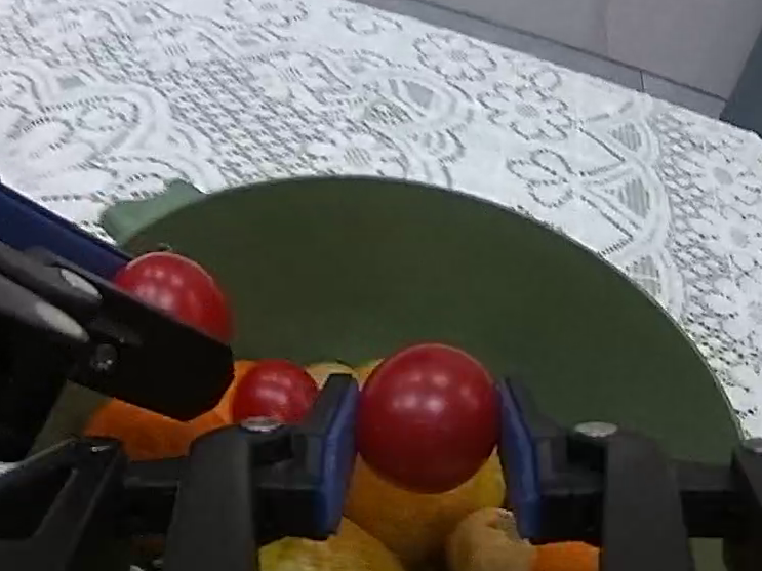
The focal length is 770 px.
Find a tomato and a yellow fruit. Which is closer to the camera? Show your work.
Tomato: pixel (428, 416), depth ≈ 13.0 cm
Yellow fruit: pixel (348, 560), depth ≈ 17.3 cm
Comparison: 13.0 < 17.3
Closer: tomato
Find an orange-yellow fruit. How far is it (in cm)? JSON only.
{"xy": [484, 545], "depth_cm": 18.8}
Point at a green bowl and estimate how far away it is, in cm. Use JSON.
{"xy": [325, 268], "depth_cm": 26.6}
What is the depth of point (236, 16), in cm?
50.8
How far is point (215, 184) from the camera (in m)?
0.36
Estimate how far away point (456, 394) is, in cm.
13.3
